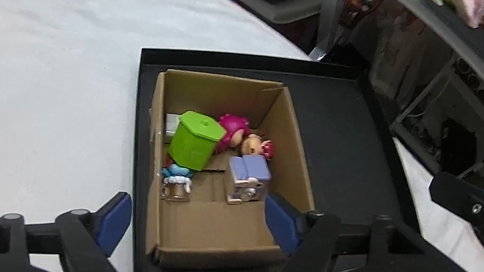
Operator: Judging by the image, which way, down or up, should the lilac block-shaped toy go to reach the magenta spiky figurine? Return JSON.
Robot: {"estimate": "up"}
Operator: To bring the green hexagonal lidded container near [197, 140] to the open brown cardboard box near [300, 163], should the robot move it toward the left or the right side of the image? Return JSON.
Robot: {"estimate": "right"}
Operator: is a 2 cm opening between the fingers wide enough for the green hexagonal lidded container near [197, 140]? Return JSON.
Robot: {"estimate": false}
